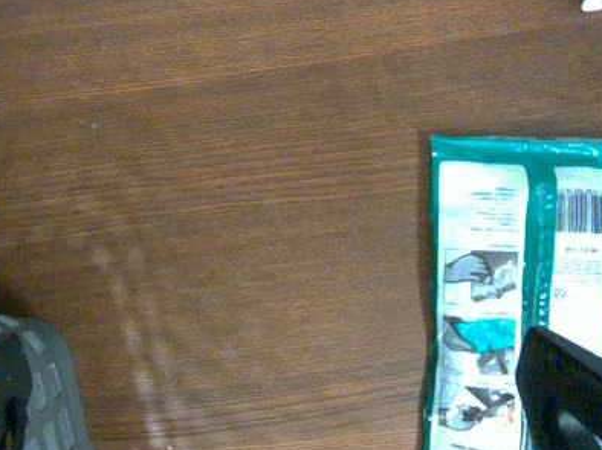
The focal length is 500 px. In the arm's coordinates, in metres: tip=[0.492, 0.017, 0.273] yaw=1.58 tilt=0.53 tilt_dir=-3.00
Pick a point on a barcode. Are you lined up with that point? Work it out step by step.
Barcode: pixel (582, 208)
Going straight down, the gripper lands at: (303, 252)
Offset right in the image ≈ 0.195 m
Offset up in the image ≈ 0.035 m
Image right, in the arm's axes = (cos(yaw), sin(yaw)) = (cos(1.58), sin(1.58)) = (-0.009, 1.000)
Image up, in the arm's axes = (-sin(yaw), cos(yaw)) = (-1.000, -0.009)
Move = offset right * image right + offset up * image up = 0.195 * (-0.009, 1.000) + 0.035 * (-1.000, -0.009) = (-0.037, 0.195) m
Target = tip + move = (0.492, 0.017) + (-0.037, 0.195) = (0.455, 0.212) m
Length of the move = sqrt((-0.037)^2 + 0.195^2) = 0.198 m
Lined up (within 0.02 m)? 0.198 >= 0.02, so no
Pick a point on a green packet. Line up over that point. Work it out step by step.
Green packet: pixel (530, 196)
Going straight down, the gripper lands at: (303, 252)
Offset right in the image ≈ 0.159 m
Offset up in the image ≈ 0.044 m
Image right, in the arm's axes = (cos(yaw), sin(yaw)) = (cos(1.58), sin(1.58)) = (-0.009, 1.000)
Image up, in the arm's axes = (-sin(yaw), cos(yaw)) = (-1.000, -0.009)
Move = offset right * image right + offset up * image up = 0.159 * (-0.009, 1.000) + 0.044 * (-1.000, -0.009) = (-0.045, 0.159) m
Target = tip + move = (0.492, 0.017) + (-0.045, 0.159) = (0.447, 0.176) m
Length of the move = sqrt((-0.045)^2 + 0.159^2) = 0.165 m
Lined up already (within 0.02 m)? 0.165 >= 0.02, so no
